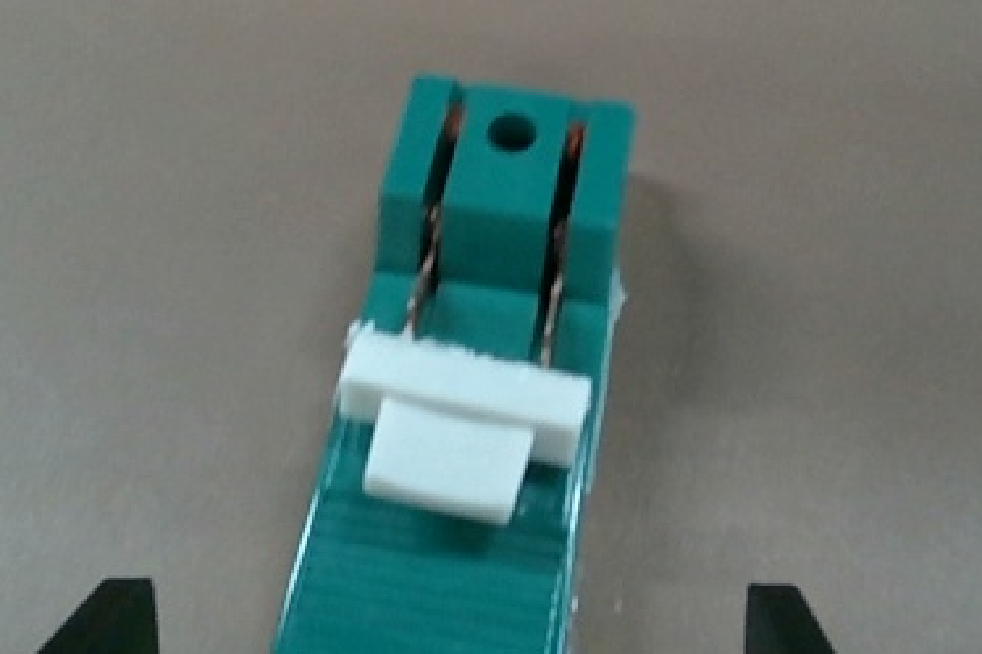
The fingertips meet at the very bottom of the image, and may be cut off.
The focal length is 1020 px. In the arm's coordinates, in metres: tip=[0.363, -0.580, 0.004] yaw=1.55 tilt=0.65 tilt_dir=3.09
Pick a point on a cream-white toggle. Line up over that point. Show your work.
Cream-white toggle: at (455, 426)
Going straight down, the gripper lands at: (451, 643)
Offset right in the picture ≈ 0.000 m
Offset up in the picture ≈ 0.025 m
Picture right, in the arm's axes = (cos(yaw), sin(yaw)) = (cos(1.55), sin(1.55)) = (0.021, 1.000)
Picture up, in the arm's axes = (-sin(yaw), cos(yaw)) = (-1.000, 0.021)
Move = offset right · picture right + offset up · picture up = 0.000 · (0.021, 1.000) + 0.025 · (-1.000, 0.021) = (-0.025, 0.001) m
Target = tip + move = (0.363, -0.580) + (-0.025, 0.001) = (0.338, -0.579) m
Length of the move = √((-0.025)² + 0.001²) = 0.025 m
Lined up before the move (within 0.02 m)? 0.025 ≥ 0.02, so no
